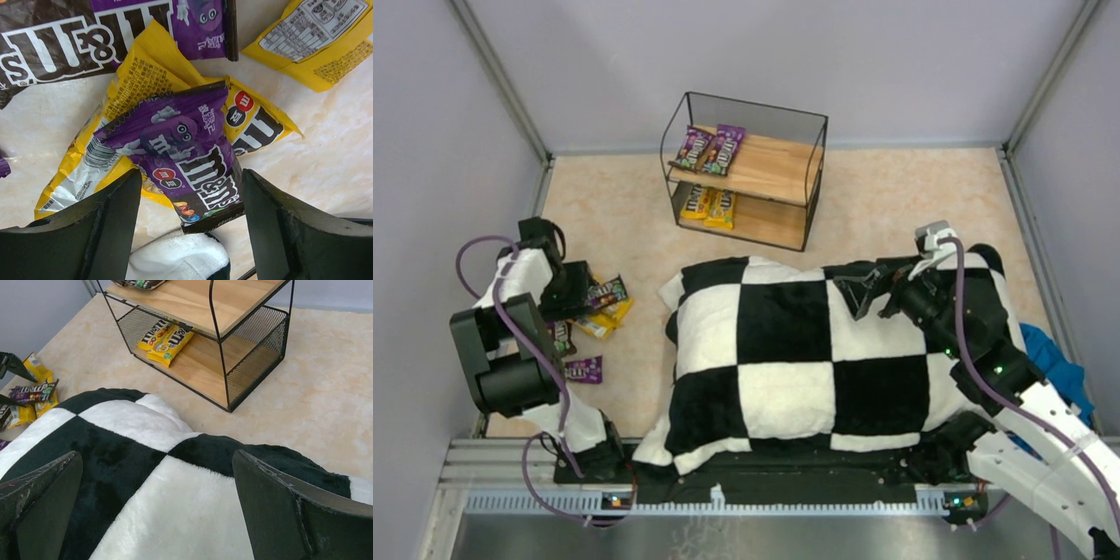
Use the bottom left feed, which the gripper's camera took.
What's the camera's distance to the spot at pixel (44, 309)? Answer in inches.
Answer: 29.6 in
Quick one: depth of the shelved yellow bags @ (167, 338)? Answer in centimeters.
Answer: 54.7 cm
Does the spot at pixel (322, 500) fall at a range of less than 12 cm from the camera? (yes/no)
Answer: yes
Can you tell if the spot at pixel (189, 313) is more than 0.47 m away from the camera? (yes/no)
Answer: no
